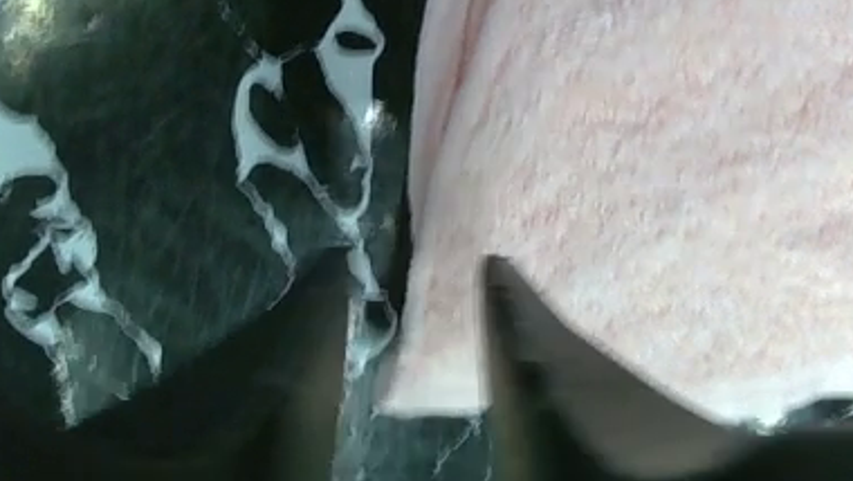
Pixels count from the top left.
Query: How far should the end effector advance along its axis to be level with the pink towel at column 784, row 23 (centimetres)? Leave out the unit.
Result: 3.4
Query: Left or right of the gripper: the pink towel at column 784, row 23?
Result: right
